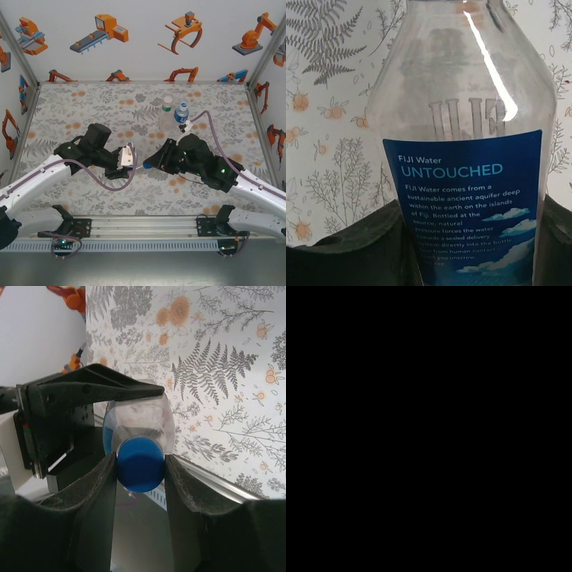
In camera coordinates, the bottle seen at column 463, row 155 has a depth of 7 cm.
